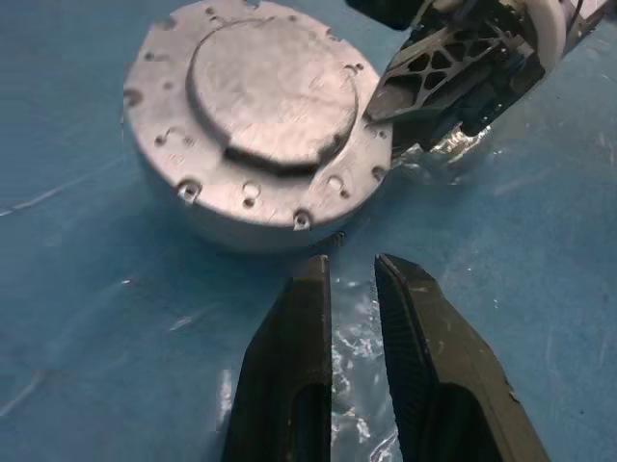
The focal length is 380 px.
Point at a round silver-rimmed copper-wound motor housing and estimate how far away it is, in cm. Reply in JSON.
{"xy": [247, 98], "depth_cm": 11.5}
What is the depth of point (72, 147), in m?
0.186
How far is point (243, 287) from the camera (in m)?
0.152
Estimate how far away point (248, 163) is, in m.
0.113
